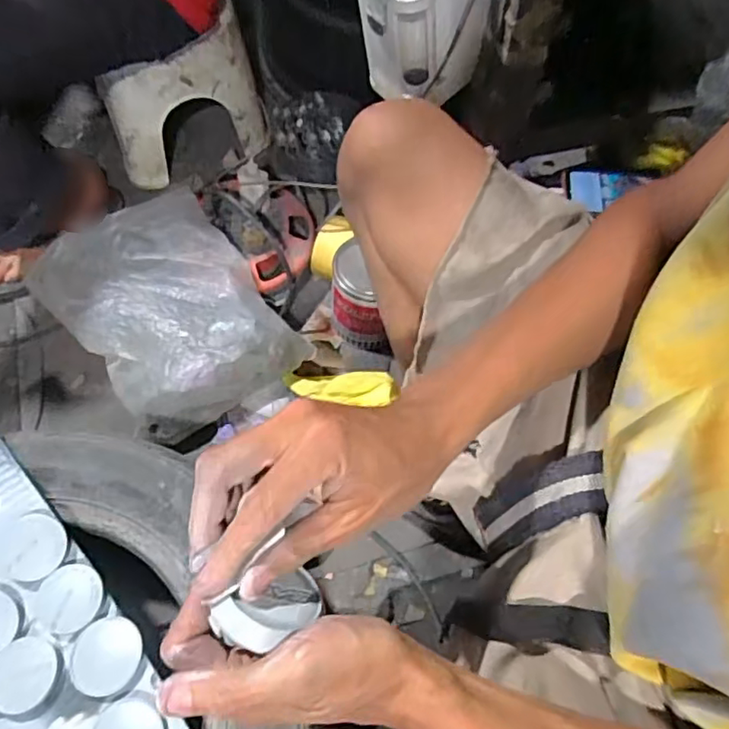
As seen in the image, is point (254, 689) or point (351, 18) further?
point (351, 18)

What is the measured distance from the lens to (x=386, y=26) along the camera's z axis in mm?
592

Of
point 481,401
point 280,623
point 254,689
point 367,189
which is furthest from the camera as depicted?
point 367,189

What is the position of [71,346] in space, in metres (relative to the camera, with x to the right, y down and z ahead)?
(-0.406, -0.025, 0.827)

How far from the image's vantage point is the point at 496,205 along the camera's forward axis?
0.47 meters

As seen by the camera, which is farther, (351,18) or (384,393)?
(351,18)

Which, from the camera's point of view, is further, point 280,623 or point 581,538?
point 581,538

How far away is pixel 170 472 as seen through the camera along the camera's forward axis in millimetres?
594

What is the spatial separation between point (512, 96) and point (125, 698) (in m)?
0.72

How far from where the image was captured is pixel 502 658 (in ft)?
1.25

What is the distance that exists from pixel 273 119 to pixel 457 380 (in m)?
0.70

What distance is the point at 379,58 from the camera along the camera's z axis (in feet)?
2.09

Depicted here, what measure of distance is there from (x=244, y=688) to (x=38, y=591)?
14.70 inches

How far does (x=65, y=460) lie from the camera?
23.23 inches

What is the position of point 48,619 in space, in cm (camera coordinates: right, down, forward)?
(-28.1, 22.7, 53.0)

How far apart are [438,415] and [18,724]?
45.5cm

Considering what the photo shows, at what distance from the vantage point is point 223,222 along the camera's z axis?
2.711 feet

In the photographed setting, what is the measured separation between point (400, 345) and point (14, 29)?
528 millimetres

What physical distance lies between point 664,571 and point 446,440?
12.2cm

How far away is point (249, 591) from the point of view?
289 mm

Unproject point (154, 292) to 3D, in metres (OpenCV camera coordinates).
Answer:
(-0.265, -0.091, 0.754)

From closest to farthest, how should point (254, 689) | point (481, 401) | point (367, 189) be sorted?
point (254, 689) → point (481, 401) → point (367, 189)

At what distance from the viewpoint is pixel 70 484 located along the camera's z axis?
0.58 meters
